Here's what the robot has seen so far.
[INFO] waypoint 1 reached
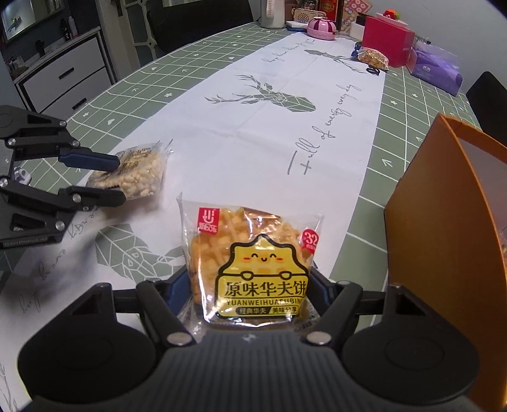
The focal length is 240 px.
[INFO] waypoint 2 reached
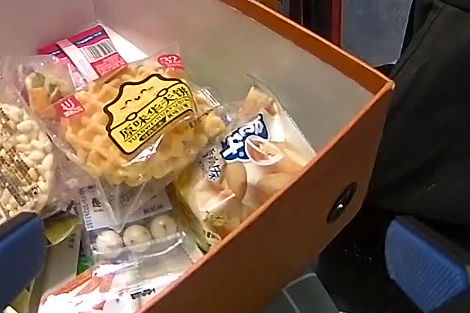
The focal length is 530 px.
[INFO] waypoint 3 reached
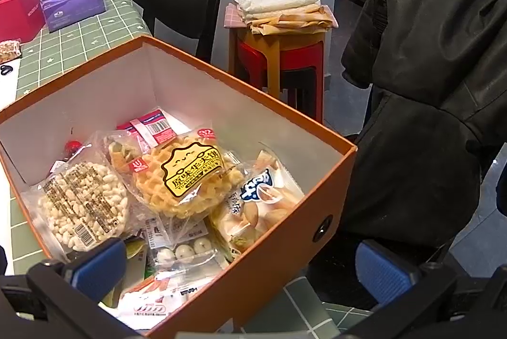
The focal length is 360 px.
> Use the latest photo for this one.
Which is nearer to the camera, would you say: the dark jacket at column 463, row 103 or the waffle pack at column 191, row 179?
waffle pack
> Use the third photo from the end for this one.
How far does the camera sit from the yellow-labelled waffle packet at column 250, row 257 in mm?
128
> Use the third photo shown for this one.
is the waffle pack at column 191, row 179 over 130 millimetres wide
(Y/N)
N
